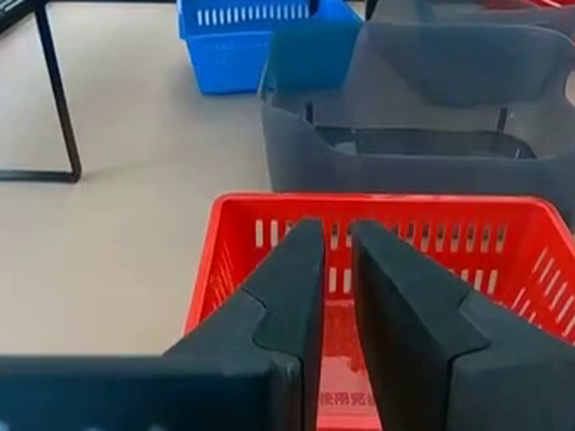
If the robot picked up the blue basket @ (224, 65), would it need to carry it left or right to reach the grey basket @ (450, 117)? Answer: Right
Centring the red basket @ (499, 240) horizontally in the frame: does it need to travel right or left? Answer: Left
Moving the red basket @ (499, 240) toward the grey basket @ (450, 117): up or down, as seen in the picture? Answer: Up
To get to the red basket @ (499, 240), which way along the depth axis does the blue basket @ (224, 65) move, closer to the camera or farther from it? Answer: Closer
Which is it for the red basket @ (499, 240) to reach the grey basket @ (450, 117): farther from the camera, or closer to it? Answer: Farther
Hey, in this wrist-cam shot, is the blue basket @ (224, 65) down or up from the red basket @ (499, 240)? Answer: Up
